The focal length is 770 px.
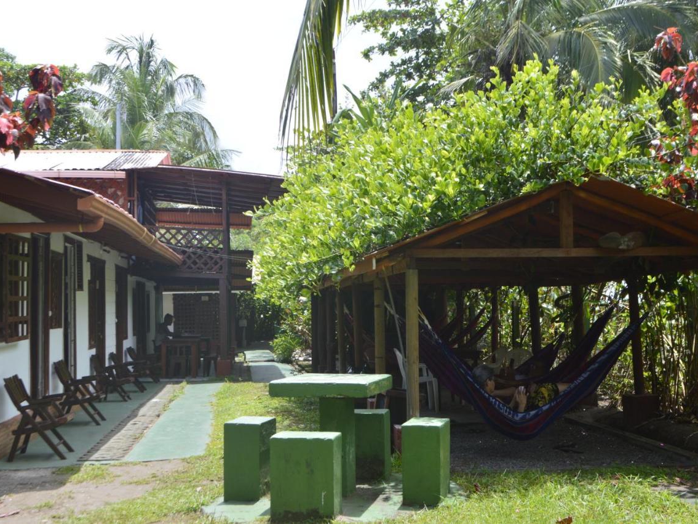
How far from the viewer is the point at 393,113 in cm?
1005

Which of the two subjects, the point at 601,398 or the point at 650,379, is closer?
the point at 650,379

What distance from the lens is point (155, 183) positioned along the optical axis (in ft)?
48.0

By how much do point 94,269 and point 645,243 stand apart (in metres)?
7.42

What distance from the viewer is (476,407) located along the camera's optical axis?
6.28 m

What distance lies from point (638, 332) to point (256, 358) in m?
13.5

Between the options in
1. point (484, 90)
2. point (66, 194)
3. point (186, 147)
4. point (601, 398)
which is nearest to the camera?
point (66, 194)

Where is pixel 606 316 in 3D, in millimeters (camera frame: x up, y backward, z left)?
(-498, -7062, -2366)

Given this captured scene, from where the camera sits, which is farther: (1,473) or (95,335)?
(95,335)

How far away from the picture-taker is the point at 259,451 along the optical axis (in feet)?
16.0

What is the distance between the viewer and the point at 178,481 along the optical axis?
5.64 meters

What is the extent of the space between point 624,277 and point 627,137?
213 centimetres

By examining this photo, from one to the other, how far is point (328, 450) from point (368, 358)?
487 cm

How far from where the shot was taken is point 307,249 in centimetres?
794

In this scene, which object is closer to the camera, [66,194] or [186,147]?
[66,194]

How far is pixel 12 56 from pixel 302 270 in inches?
806

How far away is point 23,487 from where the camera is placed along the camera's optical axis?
18.2 ft

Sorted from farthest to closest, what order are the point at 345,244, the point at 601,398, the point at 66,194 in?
the point at 601,398 → the point at 345,244 → the point at 66,194

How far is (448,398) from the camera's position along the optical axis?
10.6 m

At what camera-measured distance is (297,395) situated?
4650 mm

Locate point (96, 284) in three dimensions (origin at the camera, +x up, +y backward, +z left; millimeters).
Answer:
(-323, -11032, 3583)

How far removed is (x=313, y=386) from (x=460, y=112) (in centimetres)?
300

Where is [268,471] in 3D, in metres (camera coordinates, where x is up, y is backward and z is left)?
(-1.40, -5.17, 0.54)
